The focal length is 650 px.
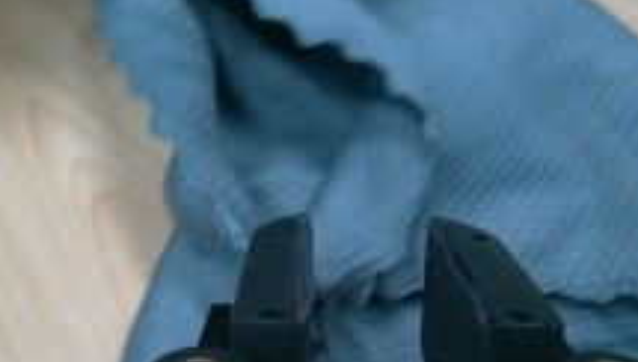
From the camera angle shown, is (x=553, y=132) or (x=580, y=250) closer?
(x=580, y=250)

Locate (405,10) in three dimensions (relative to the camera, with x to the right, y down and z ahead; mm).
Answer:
(23, -46, 180)

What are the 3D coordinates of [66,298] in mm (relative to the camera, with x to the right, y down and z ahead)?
(-61, 28, 153)

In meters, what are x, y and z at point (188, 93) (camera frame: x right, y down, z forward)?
(-0.032, -0.021, 0.159)

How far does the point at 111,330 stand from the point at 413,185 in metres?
0.076

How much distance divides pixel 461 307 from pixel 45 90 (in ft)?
0.534

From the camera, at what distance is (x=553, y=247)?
0.132 meters

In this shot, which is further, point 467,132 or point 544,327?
point 467,132

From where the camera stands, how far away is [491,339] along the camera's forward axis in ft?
0.231

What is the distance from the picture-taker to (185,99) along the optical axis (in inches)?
6.17

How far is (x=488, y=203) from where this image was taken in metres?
0.143

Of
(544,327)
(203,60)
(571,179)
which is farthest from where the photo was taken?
(203,60)

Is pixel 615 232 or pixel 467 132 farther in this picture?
pixel 467 132

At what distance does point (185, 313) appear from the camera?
127 millimetres

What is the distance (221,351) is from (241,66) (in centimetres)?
11.8

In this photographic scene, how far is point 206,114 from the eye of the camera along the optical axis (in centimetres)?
15.6

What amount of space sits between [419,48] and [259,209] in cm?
6.6

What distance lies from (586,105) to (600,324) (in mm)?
66

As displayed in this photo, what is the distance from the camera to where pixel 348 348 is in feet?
0.403

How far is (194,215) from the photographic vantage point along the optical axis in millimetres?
136

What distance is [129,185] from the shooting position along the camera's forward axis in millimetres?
173

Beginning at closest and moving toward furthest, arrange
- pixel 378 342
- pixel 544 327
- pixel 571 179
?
pixel 544 327 < pixel 378 342 < pixel 571 179
